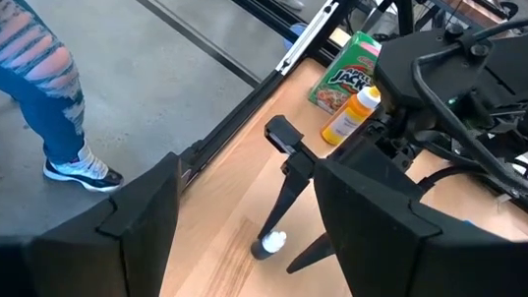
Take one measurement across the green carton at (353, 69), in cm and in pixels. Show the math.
Actual size ≈ 12.6 cm
Edge pixels: (324, 109), (375, 41)
Size in pixels = √((375 − 324)² + (109 − 41)²) = 85 px
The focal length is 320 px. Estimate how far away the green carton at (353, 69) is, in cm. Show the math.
Distance from the camera = focal length × actual size / size in pixels = 320 × 12.6 / 85 = 47.4 cm
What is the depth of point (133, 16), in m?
1.890
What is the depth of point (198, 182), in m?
0.352
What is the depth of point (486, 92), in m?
0.253
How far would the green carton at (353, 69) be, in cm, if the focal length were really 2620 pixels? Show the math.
Distance from the camera = focal length × actual size / size in pixels = 2620 × 12.6 / 85 = 388.4 cm
